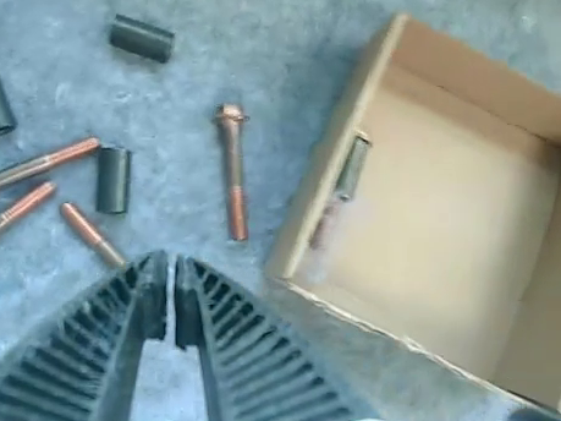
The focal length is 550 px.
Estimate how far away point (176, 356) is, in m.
0.295
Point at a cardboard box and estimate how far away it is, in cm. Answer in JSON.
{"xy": [534, 332], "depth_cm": 30.3}
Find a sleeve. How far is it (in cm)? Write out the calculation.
Position in the image: (141, 39)
Endpoints: (110, 28), (171, 49)
Apparent size = sqrt((171 - 110)^2 + (49 - 28)^2) = 65 px
True size: about 3.5 cm
Distance = focal length * true size / apparent size = 550 * 3.5 / 65 = 29.6 cm
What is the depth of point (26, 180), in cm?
29.9
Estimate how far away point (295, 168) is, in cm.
31.9
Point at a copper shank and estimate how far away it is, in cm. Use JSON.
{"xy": [236, 176], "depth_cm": 30.5}
